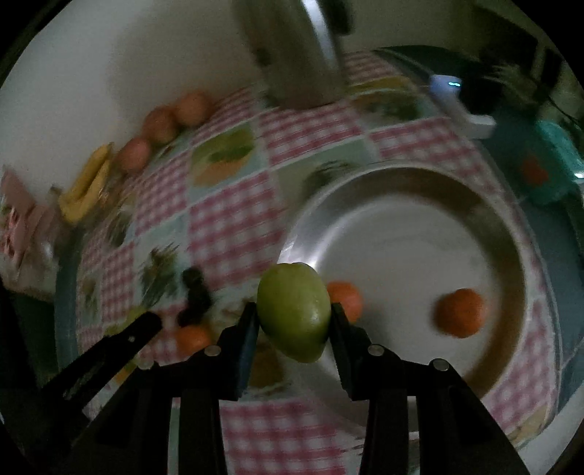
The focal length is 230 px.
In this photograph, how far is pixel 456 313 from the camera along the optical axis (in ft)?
0.43

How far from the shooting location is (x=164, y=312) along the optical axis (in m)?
0.24

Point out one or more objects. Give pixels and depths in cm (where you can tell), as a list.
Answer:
- steel plate (485, 205)
- green mango-like fruit (294, 316): 9.8 cm
- small orange fruit (193, 338): 18.8 cm

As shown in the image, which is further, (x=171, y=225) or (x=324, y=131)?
(x=171, y=225)

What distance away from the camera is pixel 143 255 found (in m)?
0.28

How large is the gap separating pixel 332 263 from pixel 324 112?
210mm

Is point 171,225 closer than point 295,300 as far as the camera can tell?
No

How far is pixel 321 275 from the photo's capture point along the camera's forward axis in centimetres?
19.9

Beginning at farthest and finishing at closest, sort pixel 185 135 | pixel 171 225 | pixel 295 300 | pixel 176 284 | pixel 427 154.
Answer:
1. pixel 185 135
2. pixel 171 225
3. pixel 176 284
4. pixel 427 154
5. pixel 295 300

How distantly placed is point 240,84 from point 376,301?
0.44 meters

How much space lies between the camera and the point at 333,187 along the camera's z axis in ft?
0.61

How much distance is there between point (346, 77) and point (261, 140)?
16.6cm

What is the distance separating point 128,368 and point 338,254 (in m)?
0.34

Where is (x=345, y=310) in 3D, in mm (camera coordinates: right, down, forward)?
(40, 44, 159)

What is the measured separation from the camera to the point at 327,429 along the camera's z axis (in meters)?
0.15

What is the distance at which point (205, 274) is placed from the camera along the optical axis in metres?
0.24

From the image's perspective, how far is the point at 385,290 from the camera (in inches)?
7.10

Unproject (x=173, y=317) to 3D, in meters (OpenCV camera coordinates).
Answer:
(-0.142, 0.081, 0.237)
